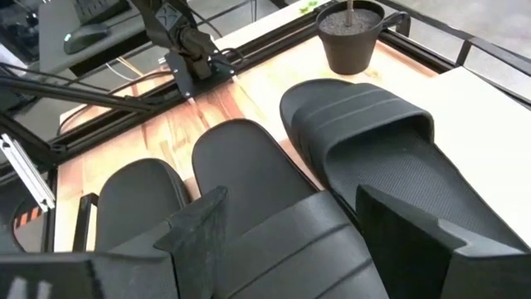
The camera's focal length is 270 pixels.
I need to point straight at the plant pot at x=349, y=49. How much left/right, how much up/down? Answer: Right 129 mm; up 55 mm.
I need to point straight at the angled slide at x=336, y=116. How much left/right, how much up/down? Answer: Right 39 mm; up 7 mm.
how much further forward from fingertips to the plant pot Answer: 415 mm.
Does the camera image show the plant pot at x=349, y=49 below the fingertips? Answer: No.
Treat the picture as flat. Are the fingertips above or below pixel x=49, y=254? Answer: Above.
